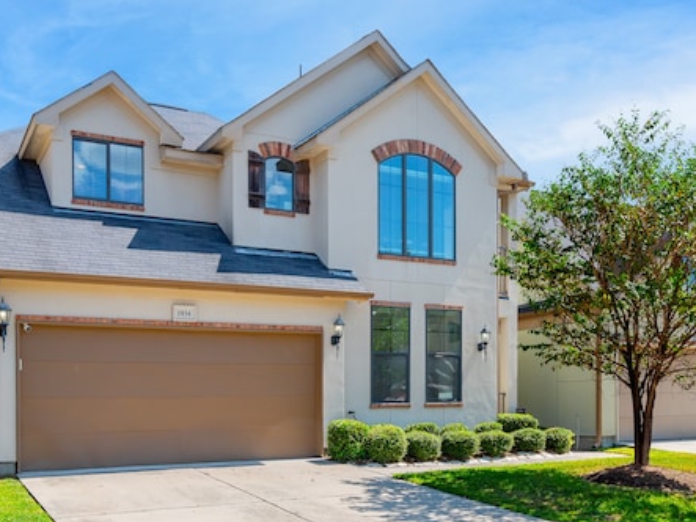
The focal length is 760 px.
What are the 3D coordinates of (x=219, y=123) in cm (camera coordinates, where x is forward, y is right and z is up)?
(1894, -322, 343)

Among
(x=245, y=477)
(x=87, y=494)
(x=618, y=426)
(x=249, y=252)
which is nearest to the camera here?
(x=87, y=494)

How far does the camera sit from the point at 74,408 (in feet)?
39.4

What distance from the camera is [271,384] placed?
13.8 m

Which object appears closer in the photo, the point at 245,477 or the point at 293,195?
the point at 245,477

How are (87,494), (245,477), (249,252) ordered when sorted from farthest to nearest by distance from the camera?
(249,252) → (245,477) → (87,494)

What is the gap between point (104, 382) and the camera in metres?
12.3

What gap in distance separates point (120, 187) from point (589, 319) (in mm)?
8821

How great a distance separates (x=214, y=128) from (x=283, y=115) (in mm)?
3363

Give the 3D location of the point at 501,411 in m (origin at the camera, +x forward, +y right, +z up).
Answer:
(17.35, 3.45, -3.37)

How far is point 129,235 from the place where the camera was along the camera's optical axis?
13.7 m

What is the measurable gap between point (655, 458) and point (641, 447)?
2847 mm

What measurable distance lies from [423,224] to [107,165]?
6500mm

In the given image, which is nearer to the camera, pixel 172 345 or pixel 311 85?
pixel 172 345

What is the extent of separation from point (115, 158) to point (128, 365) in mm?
4281

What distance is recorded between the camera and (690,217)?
11387 millimetres

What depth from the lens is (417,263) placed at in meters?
15.9

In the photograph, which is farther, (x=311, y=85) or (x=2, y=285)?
(x=311, y=85)

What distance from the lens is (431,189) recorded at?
16325 mm

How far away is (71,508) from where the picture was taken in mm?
9157

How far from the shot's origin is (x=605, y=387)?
1798 centimetres

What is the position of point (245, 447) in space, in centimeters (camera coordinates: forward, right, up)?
(1347, -181, -329)

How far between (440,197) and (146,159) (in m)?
6.16
